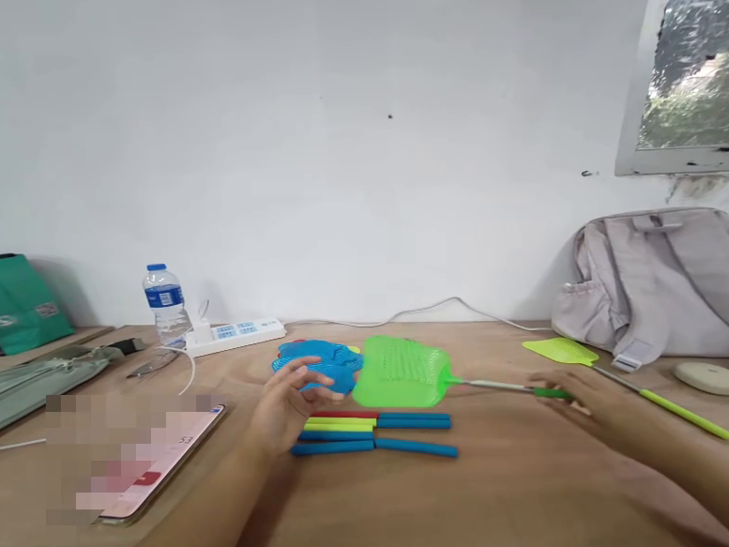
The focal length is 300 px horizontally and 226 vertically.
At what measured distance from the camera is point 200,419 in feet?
1.296

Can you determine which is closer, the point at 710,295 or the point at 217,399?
the point at 217,399

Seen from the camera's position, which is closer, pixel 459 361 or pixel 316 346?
pixel 459 361

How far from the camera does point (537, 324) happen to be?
707mm

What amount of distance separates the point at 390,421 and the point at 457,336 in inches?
12.35

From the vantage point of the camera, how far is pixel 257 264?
2.408 ft

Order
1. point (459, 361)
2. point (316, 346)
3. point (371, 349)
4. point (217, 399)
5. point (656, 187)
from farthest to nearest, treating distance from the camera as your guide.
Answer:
point (656, 187)
point (316, 346)
point (459, 361)
point (217, 399)
point (371, 349)

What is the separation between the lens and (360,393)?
1.088ft

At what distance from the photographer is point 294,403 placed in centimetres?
34.9

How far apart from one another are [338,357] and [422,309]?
0.275 metres

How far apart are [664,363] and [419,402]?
1.598ft

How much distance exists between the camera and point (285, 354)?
56.5 cm

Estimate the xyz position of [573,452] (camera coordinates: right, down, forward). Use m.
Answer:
(0.237, 0.270, 0.339)

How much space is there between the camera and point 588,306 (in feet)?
1.878

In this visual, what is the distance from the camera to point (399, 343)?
329mm

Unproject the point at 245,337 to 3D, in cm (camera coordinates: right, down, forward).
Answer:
(-25.1, 18.1, 63.1)

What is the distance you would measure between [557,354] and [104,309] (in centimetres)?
108.4

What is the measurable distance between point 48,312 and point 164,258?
30.7 centimetres

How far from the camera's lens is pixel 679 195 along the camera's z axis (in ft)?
2.134

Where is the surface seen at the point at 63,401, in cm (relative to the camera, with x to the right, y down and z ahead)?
(-35.9, 20.2, 35.7)

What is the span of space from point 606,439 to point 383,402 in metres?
0.213

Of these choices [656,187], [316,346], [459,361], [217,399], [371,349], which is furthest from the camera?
[656,187]
